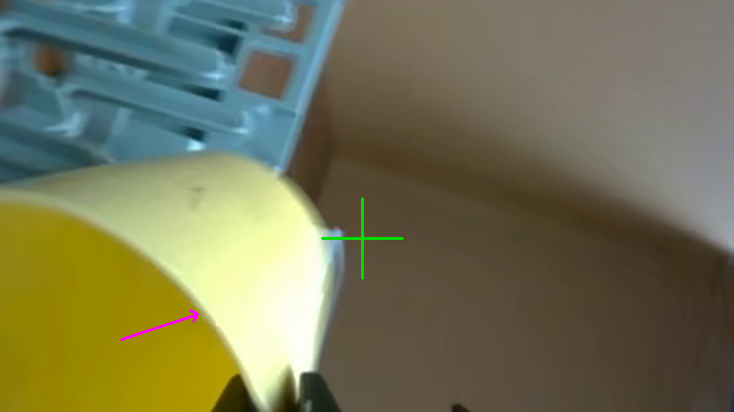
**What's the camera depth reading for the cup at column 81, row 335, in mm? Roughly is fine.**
Approx. 140mm

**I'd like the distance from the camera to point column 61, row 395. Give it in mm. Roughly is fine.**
Approx. 137mm

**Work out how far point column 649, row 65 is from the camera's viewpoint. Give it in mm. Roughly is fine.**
Approx. 690mm

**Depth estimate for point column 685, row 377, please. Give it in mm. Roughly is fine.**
Approx. 1185mm

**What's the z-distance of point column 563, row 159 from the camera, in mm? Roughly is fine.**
Approx. 955mm

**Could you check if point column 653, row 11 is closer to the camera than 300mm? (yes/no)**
No

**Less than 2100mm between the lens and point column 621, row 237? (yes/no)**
Yes

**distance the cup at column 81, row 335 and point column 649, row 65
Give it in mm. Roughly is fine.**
Approx. 672mm

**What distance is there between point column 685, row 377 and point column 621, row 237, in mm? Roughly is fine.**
Approx. 253mm

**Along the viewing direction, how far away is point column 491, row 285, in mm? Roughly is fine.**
Approx. 1201mm

